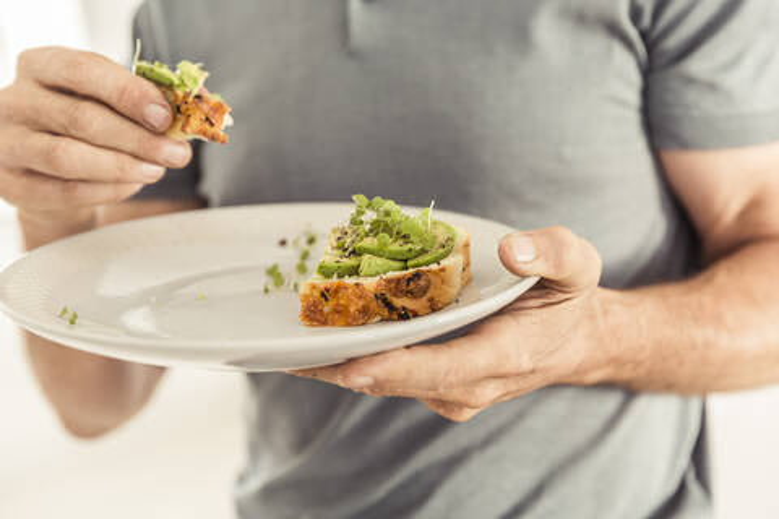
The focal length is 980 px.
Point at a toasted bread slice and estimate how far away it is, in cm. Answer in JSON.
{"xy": [387, 292], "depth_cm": 46.6}
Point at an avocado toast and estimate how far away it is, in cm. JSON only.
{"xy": [387, 268], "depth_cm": 47.9}
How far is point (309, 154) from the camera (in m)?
0.60
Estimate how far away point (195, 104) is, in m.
0.51
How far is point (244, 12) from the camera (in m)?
0.62
